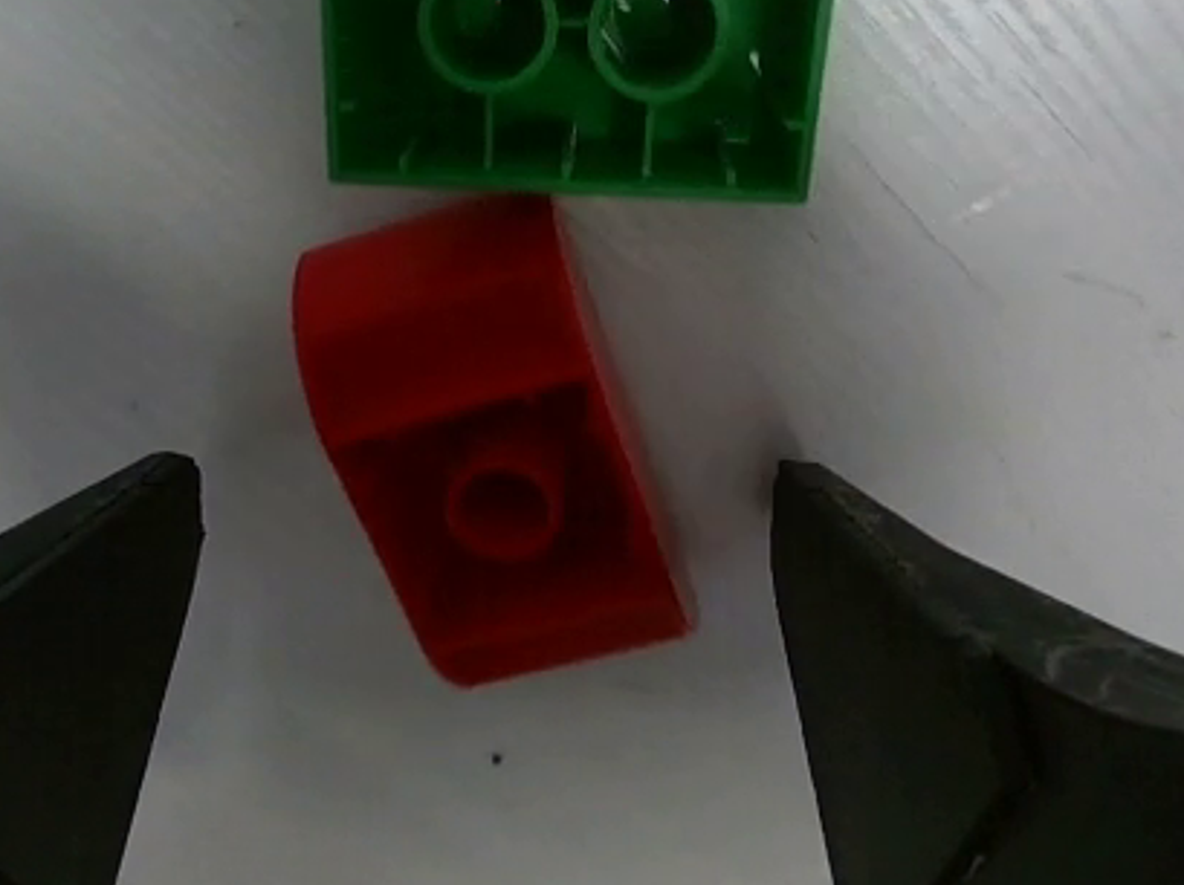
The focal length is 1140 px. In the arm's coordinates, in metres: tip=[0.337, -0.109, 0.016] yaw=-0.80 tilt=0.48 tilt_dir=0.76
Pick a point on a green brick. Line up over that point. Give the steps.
Green brick: at (557, 21)
Spot straight below the gripper: (478, 485)
Gap right in the image ≈ 0.009 m
Gap up in the image ≈ 0.061 m
Image right, in the arm's axes = (cos(yaw), sin(yaw)) = (cos(-0.80), sin(-0.80)) = (0.697, -0.717)
Image up, in the arm's axes = (-sin(yaw), cos(yaw)) = (0.717, 0.697)
Move = gap right × image right + gap up × image up = 0.009 × (0.697, -0.717) + 0.061 × (0.717, 0.697) = (0.050, 0.036) m
Target = tip + move = (0.337, -0.109) + (0.050, 0.036) = (0.387, -0.073) m
Length of the move = √(0.050² + 0.036²) = 0.062 m
Lined up before the move (within 0.02 m)? 0.062 ≥ 0.02, so no
